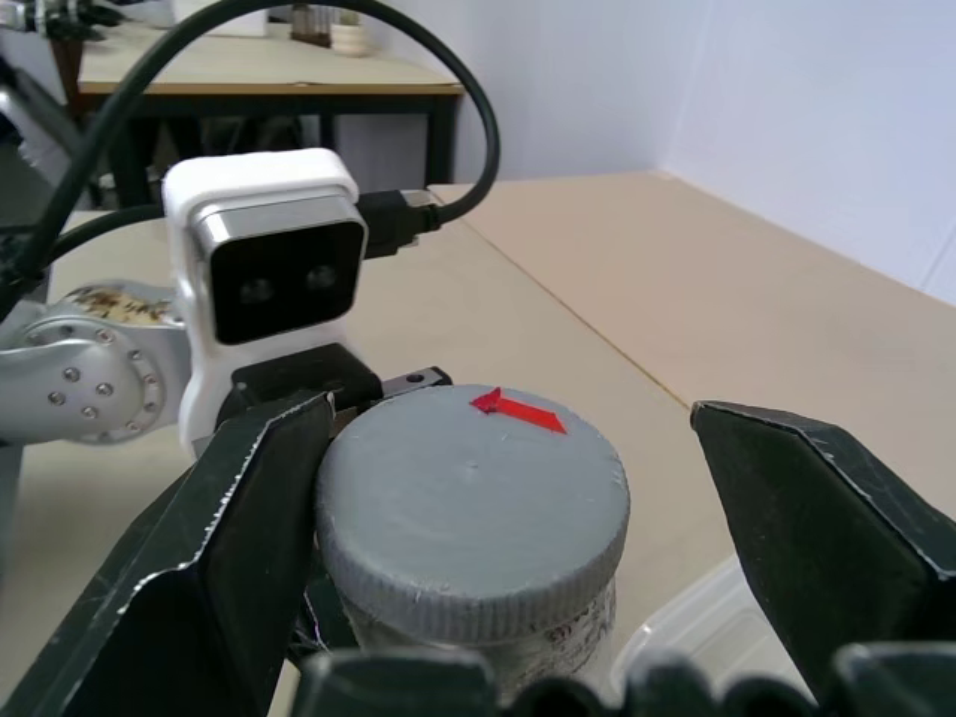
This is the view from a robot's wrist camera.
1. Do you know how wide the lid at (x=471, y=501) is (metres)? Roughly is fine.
I'd put it at 0.05 metres.
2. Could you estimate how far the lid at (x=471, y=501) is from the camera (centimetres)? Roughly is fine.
It's roughly 8 centimetres from the lens.
